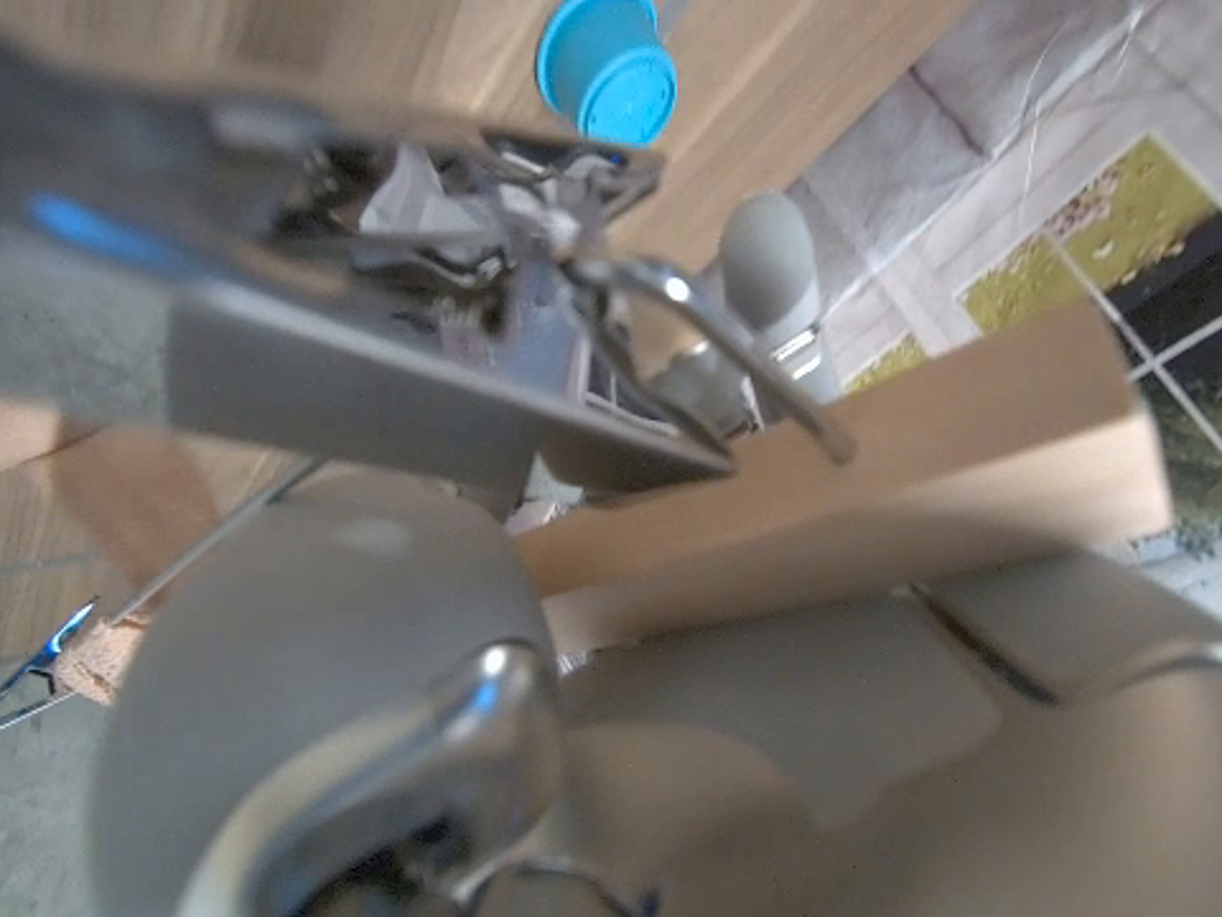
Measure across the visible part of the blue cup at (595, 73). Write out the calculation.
Real size ≈ 7.7 cm
Opposite edges: (535, 73), (675, 73)
Size in the image = 675 - 535 = 140 px
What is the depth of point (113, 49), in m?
0.21
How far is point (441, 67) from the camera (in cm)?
28.4
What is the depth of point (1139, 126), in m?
0.40
